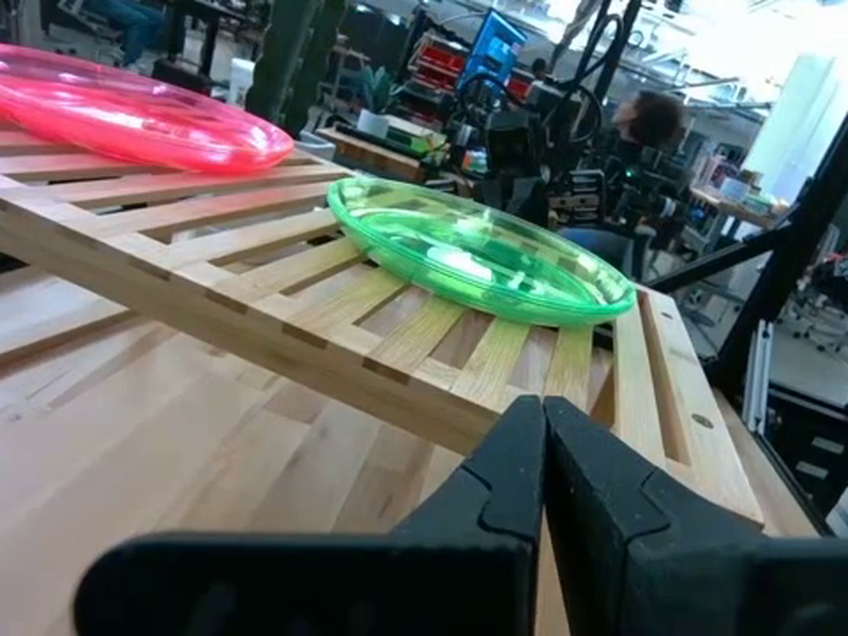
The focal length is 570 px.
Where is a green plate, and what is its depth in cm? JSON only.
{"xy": [555, 272], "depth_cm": 31.8}
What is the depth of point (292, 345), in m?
0.173
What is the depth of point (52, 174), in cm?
21.0
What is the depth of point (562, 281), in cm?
30.5
